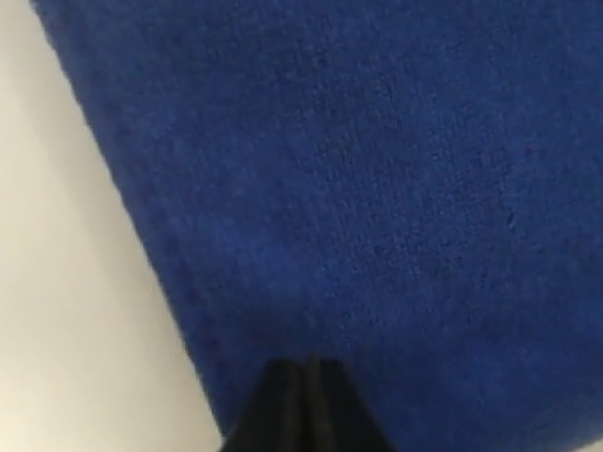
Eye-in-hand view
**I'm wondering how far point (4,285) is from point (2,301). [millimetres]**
3 mm

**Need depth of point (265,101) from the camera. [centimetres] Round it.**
The depth is 11 cm.

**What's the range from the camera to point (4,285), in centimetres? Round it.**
Close to 12 cm.

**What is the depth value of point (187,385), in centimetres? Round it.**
The camera is 13 cm from point (187,385).

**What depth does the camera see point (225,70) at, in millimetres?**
Its depth is about 109 mm.

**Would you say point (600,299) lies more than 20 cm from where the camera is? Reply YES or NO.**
NO.

